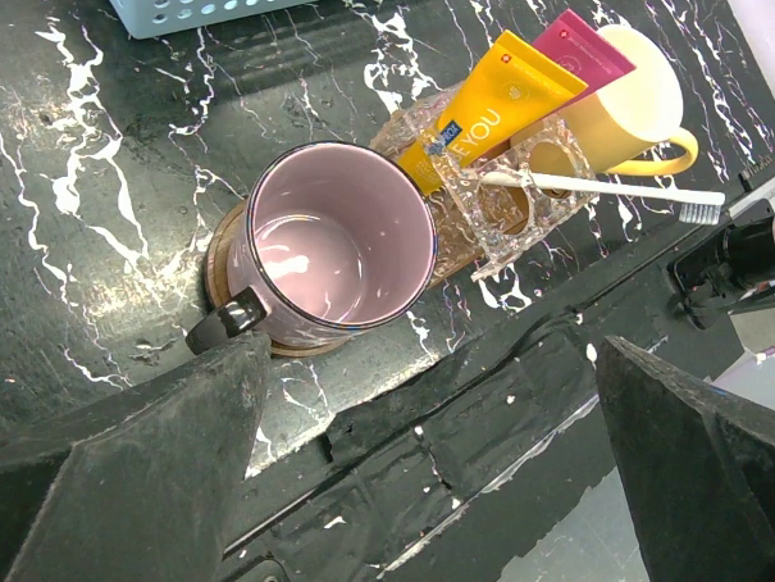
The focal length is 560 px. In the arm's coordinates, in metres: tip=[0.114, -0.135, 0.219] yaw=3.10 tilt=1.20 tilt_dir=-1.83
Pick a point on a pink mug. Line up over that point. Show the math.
Pink mug: at (331, 260)
Where the gripper would land: (259, 389)
Gap right in the image: about 0.026 m
Gap up in the image: about 0.072 m
Image right, in the arm's axes = (cos(yaw), sin(yaw)) = (cos(3.10), sin(3.10)) = (-0.999, 0.042)
Image up, in the arm's axes = (-sin(yaw), cos(yaw)) = (-0.042, -0.999)
Move = gap right * image right + gap up * image up = 0.026 * (-0.999, 0.042) + 0.072 * (-0.042, -0.999) = (-0.029, -0.071) m
New position = tip + move = (0.114, -0.135) + (-0.029, -0.071) = (0.085, -0.206) m
Distance to move = sqrt((-0.029)^2 + (-0.071)^2) = 0.077 m
Lined up before moving (within 0.02 m)? 0.077 >= 0.02, so no
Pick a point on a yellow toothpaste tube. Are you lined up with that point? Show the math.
Yellow toothpaste tube: at (515, 89)
Where the gripper would land: (259, 389)
Gap right in the image: about 0.069 m
Gap up in the image: about 0.129 m
Image right, in the arm's axes = (cos(yaw), sin(yaw)) = (cos(3.10), sin(3.10)) = (-0.999, 0.042)
Image up, in the arm's axes = (-sin(yaw), cos(yaw)) = (-0.042, -0.999)
Move = gap right * image right + gap up * image up = 0.069 * (-0.999, 0.042) + 0.129 * (-0.042, -0.999) = (-0.074, -0.126) m
New position = tip + move = (0.114, -0.135) + (-0.074, -0.126) = (0.040, -0.261) m
Distance to move = sqrt((-0.074)^2 + (-0.126)^2) = 0.146 m
Lined up (within 0.02 m)? 0.146 >= 0.02, so no
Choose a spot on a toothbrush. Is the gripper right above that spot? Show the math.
Toothbrush: at (703, 203)
Where the gripper would land: (259, 389)
Gap right in the image: about 0.198 m
Gap up in the image: about 0.100 m
Image right, in the arm's axes = (cos(yaw), sin(yaw)) = (cos(3.10), sin(3.10)) = (-0.999, 0.042)
Image up, in the arm's axes = (-sin(yaw), cos(yaw)) = (-0.042, -0.999)
Move = gap right * image right + gap up * image up = 0.198 * (-0.999, 0.042) + 0.100 * (-0.042, -0.999) = (-0.202, -0.092) m
New position = tip + move = (0.114, -0.135) + (-0.202, -0.092) = (-0.088, -0.227) m
Distance to move = sqrt((-0.202)^2 + (-0.092)^2) = 0.222 m
Lined up (within 0.02 m)? 0.222 >= 0.02, so no
